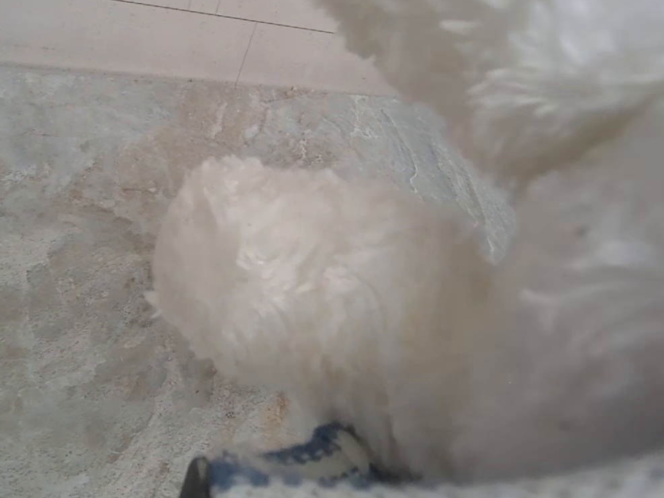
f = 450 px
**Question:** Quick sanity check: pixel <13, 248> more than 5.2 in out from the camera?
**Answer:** Yep

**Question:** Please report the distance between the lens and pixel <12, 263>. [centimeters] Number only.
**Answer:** 29.9

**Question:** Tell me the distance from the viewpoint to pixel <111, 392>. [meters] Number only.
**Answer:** 0.290

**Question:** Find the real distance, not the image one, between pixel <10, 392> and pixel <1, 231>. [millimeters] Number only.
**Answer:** 126

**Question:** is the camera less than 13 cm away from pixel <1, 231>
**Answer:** Nope

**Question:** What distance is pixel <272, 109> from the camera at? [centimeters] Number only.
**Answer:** 58.9

